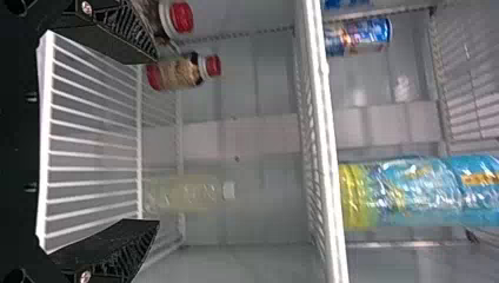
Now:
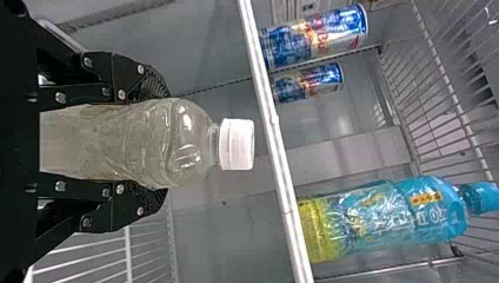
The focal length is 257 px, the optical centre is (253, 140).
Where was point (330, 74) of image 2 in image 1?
[377, 31]
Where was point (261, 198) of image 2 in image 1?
[276, 159]
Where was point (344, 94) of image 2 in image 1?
[380, 59]
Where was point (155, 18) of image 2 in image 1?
out of view
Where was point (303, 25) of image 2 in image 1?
out of view
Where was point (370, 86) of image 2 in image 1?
[411, 53]
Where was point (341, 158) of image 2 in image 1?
[367, 128]
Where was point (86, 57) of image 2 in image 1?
moved
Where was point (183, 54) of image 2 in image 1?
out of view
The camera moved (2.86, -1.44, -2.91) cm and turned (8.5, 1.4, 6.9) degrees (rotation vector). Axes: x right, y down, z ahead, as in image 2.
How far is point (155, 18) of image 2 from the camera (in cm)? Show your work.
In image 1: out of view, so can't triangulate
Depth ≈ 39.6 cm
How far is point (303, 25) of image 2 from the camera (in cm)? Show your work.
In image 1: out of view, so can't triangulate
Depth ≈ 31.8 cm
